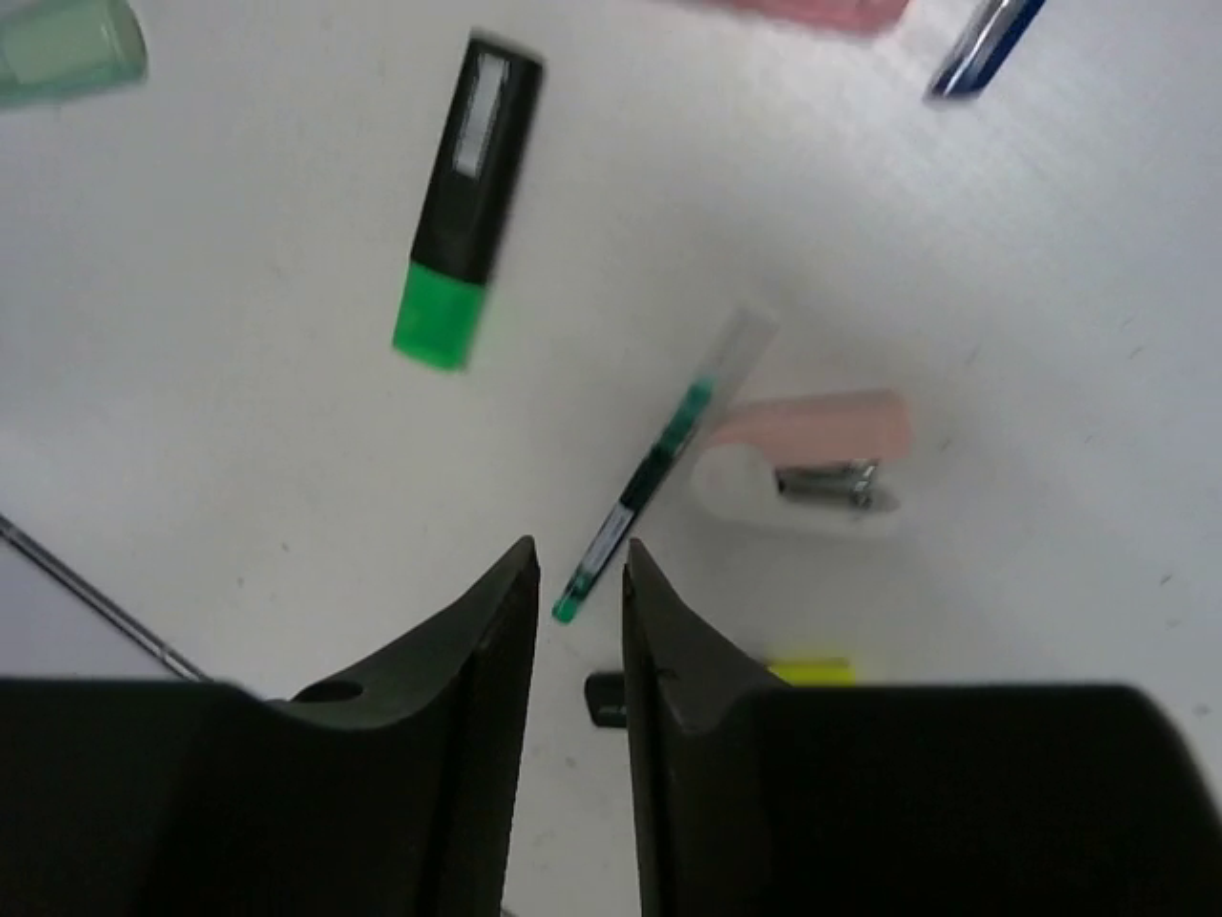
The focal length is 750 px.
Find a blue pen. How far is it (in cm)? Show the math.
Location: (978, 65)
Edges: (964, 33), (1003, 60)
Size in the image = √((1003 - 964)² + (60 - 33)²) = 47 px
Actual size ≈ 1.3 cm
Distance = focal length · actual size / size in the image = 750 · 1.3 / 47 = 20.7 cm
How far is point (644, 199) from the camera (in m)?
0.24
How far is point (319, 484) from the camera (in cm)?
31.2
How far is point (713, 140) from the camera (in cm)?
22.5
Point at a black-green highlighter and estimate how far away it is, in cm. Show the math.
Location: (493, 104)
Edges: (424, 362), (509, 51)
Size in the image = √((509 - 424)² + (362 - 51)²) = 322 px
Actual size ≈ 10.2 cm
Distance = focal length · actual size / size in the image = 750 · 10.2 / 322 = 23.8 cm
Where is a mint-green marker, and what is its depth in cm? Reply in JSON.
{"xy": [745, 339], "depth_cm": 24.4}
